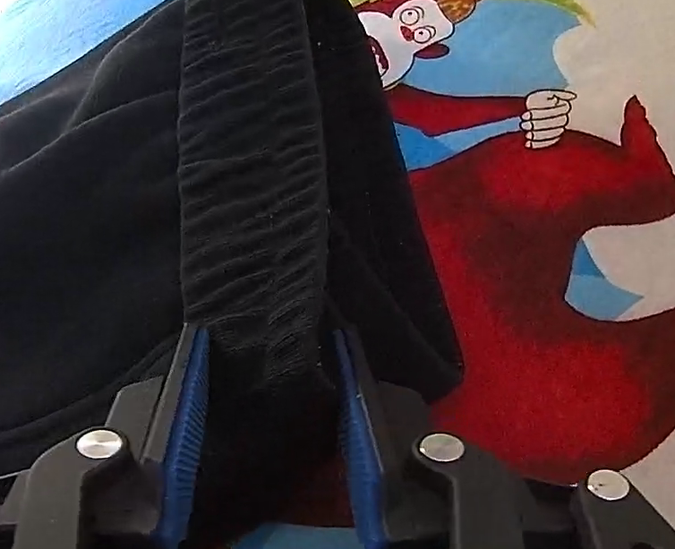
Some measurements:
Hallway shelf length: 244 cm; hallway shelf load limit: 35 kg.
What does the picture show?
A gripper with blue-lined jaws is positioned around the ribbed band of a black garment lying on a colorful cartoon-printed surface.
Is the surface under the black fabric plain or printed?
Printed
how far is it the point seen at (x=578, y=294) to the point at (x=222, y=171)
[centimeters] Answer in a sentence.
The actual distance between the point seen at (x=578, y=294) and the point at (x=222, y=171) is close to 10.4 centimetres.
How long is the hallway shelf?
244 cm
